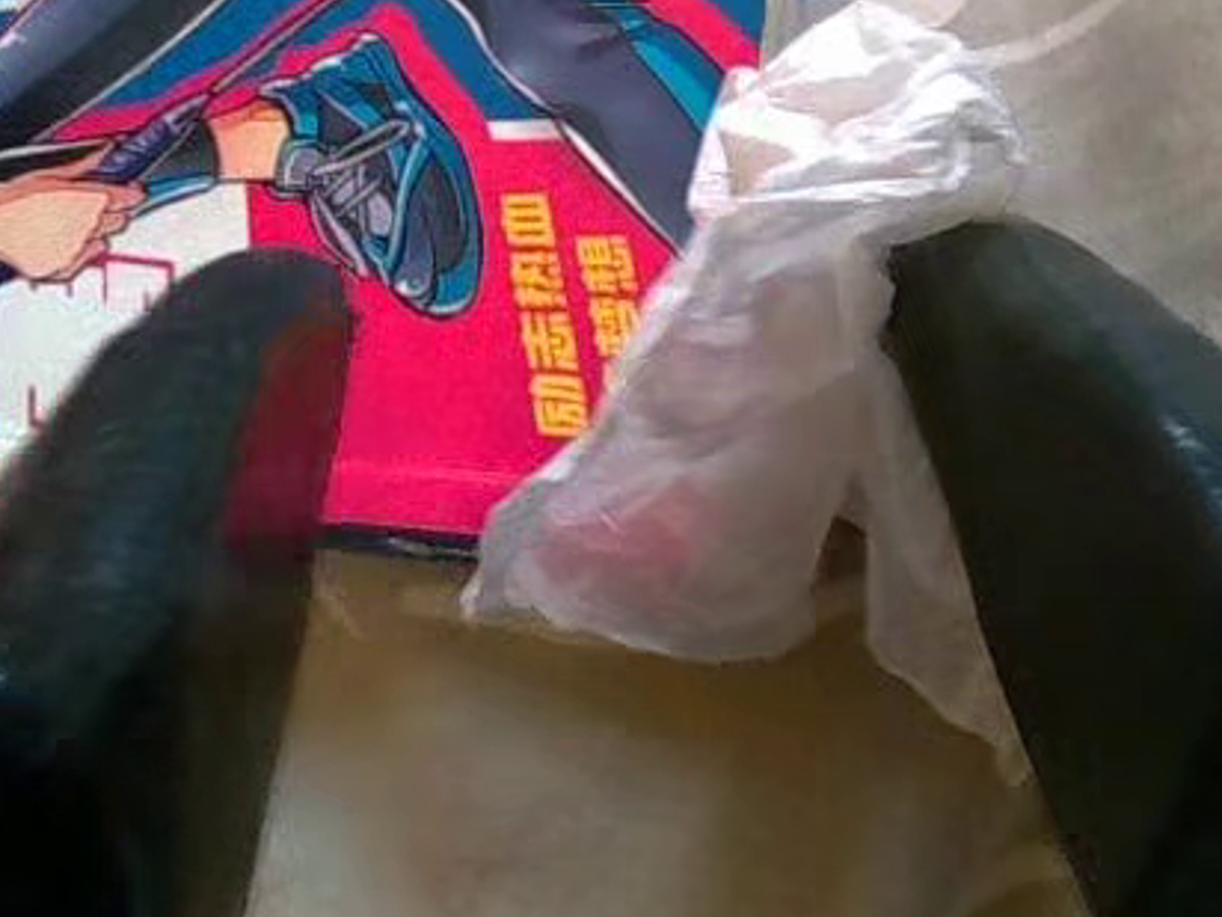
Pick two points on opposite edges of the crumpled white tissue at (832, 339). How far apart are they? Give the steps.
Actual span ≈ 6.1 cm
Edges: (747, 658), (918, 22)
Apparent span = √((918 − 747)² + (658 − 22)²) = 659 px
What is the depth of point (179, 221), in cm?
14.9
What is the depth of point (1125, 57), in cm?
11.9
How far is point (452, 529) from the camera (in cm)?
12.2
